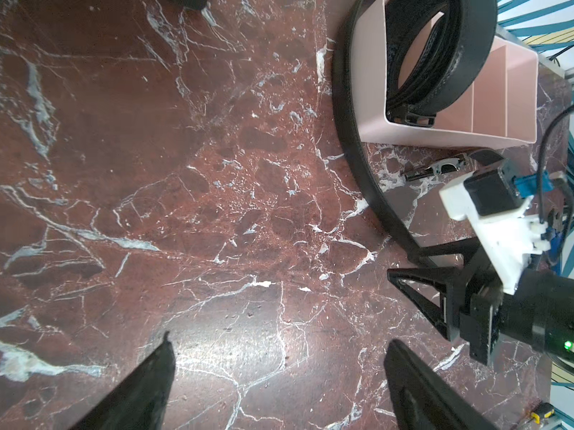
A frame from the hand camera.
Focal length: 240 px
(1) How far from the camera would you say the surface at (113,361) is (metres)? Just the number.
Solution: 0.204
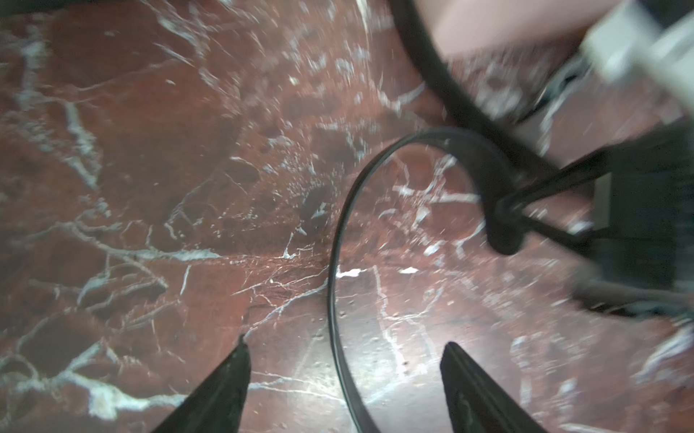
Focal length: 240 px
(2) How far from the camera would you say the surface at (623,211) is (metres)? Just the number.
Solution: 0.124
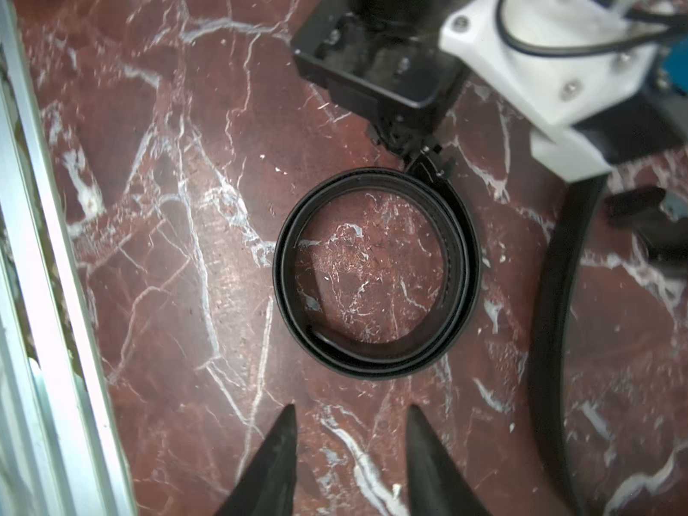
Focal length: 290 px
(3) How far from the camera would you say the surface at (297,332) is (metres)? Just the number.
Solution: 0.196
